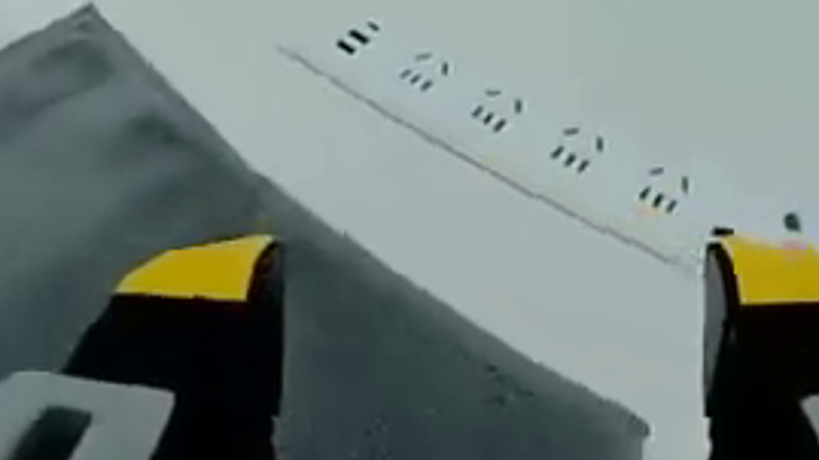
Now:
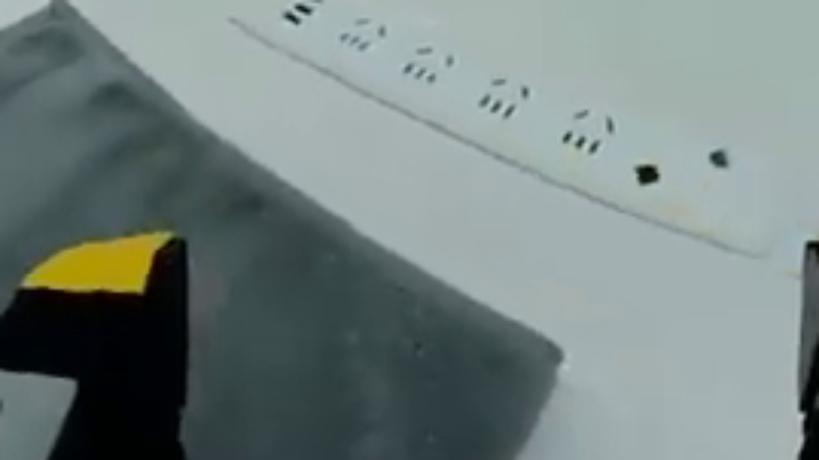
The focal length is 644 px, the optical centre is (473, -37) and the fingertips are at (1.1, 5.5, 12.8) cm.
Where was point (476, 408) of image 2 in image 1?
out of view
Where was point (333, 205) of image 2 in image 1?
[400, 266]
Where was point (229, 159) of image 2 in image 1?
[286, 210]
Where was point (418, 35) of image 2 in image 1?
[483, 74]
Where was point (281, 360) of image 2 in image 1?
[352, 430]
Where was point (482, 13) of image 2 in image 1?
[518, 41]
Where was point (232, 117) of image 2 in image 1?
[287, 160]
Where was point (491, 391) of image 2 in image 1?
out of view
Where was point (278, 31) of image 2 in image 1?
[332, 62]
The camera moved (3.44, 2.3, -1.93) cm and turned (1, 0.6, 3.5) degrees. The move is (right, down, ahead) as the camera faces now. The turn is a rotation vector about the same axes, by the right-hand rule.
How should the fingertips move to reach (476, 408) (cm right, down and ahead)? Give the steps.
In image 1: out of view, so can't triangulate
Depth ≈ 17.1 cm
Right of the camera ≈ 0.1 cm
Down from the camera ≈ 14.4 cm
From the fingertips = (right, down, depth) - fingertips = (0.1, 14.4, 17.1) - (1.1, 5.5, 12.8) = (-1.0, 8.9, 4.3) cm
Between the fingers? no
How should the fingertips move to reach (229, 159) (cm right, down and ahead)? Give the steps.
In image 1: (286, 210)
Lens distortion: noticeable, but triangulation still works here
Without the rotation = (286, 210) rotated by (-1, -0.6, -3.5) degrees = (293, 235)
Disparity in y = 235 - 159 = 76 px
Pixels from centre = 235 - (-37) = 272 px
Depth = (focal length * move down - pixels from centre * move ahead) / disparity = (644 * 2.3 - 272 * (-1.93)) / 76 = (1481.2 - (-524.96)) / 76 = 2006.16 / 76 = 26.4 cm
Right of the camera ≈ -10.9 cm
Down from the camera ≈ 8.8 cm
From the fingertips = (right, down, depth) - fingertips = (-10.9, 8.8, 26.4) - (1.1, 5.5, 12.8) = (-12.0, 3.3, 13.6) cm
Between the fingers? no
